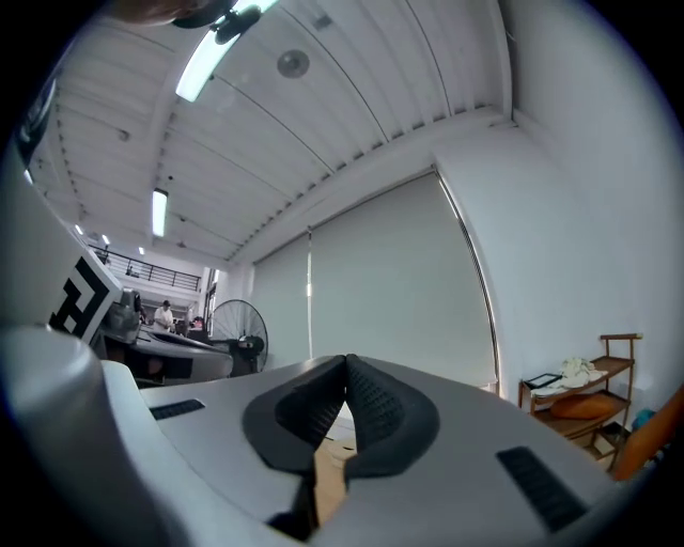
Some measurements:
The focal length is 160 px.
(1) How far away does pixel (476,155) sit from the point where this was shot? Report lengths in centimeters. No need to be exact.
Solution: Around 111 centimeters
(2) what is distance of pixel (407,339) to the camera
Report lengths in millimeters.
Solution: Around 1366 millimeters
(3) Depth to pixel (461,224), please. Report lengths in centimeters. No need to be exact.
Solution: Around 130 centimeters
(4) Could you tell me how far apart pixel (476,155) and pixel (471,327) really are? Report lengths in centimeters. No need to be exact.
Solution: Around 160 centimeters
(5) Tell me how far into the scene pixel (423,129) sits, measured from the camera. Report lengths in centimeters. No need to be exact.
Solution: Around 139 centimeters
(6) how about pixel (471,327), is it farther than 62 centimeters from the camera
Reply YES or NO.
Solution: YES
